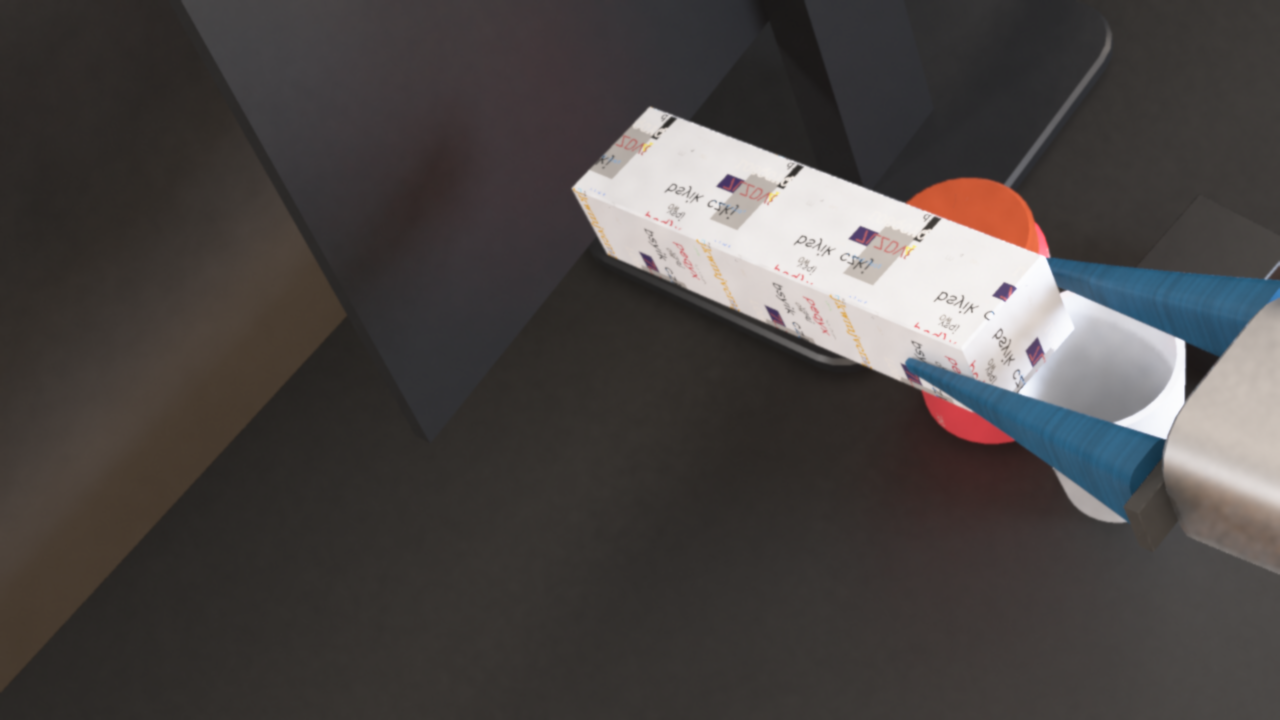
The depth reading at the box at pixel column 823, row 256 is 3.4 feet.
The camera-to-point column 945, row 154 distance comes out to 4.6 feet.
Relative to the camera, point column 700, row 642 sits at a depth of 4.2 feet.
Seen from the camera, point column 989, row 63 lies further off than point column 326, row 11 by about 1.1 feet.
